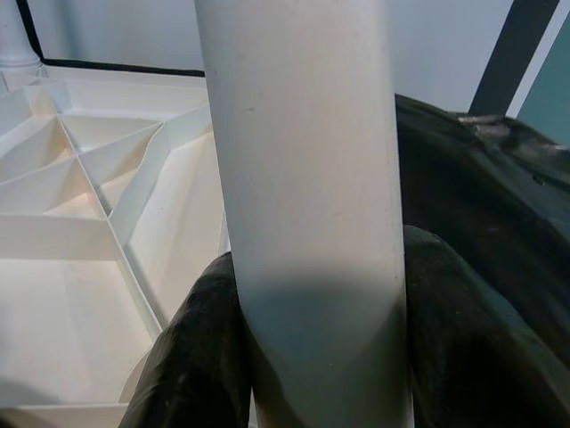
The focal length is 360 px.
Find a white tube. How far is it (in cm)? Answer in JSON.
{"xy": [297, 69], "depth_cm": 5.8}
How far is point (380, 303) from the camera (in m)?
0.063
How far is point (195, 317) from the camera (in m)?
0.063
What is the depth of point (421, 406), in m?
0.063
